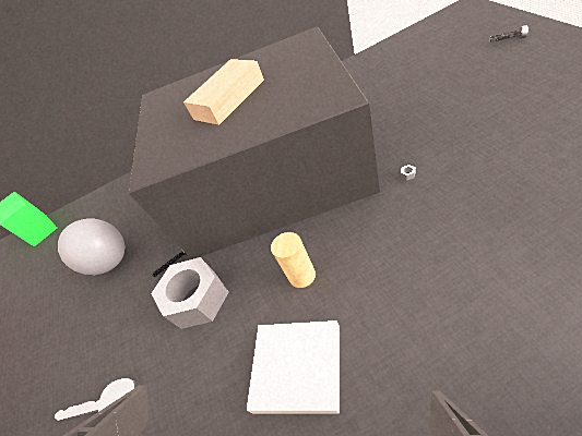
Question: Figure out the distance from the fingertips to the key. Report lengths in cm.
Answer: That's about 14.0 cm.

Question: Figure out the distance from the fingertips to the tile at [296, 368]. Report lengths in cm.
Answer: That's about 5.1 cm.

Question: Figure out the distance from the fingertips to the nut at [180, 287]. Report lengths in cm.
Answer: That's about 13.5 cm.

